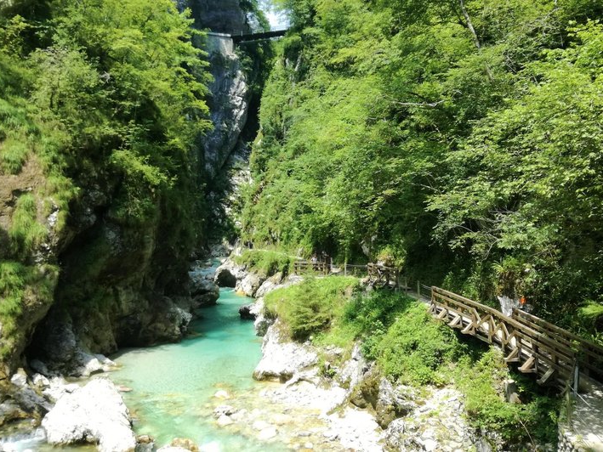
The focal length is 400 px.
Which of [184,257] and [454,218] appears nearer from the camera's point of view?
[454,218]

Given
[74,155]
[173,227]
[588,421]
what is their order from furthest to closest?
[173,227] → [74,155] → [588,421]

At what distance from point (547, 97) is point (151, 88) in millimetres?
19470

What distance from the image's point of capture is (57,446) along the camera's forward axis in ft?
33.4

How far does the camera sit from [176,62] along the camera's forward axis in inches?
1027

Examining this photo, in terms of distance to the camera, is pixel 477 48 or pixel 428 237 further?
pixel 428 237

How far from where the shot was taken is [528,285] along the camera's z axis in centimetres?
1218

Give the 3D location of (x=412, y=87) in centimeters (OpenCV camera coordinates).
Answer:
(428, -537, 1566)

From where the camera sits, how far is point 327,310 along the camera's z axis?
58.0ft

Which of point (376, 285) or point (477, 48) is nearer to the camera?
point (477, 48)

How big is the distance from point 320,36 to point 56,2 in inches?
1148

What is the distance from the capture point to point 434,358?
38.2ft

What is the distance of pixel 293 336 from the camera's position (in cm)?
1750

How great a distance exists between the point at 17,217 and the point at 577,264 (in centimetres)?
1652

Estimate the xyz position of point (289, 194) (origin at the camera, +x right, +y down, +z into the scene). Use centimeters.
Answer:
(-116, -293, 3770)

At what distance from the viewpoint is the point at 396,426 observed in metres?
10.4

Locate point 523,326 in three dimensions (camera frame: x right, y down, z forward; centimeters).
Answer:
(517, 235, 949)

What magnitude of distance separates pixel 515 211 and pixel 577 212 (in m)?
4.69

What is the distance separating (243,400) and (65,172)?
37.9 feet

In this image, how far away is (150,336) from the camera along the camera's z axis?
20712mm

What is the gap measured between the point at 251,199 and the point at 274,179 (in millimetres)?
5871

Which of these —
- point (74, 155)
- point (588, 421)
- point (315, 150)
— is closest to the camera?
point (588, 421)

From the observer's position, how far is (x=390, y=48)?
18.5 m
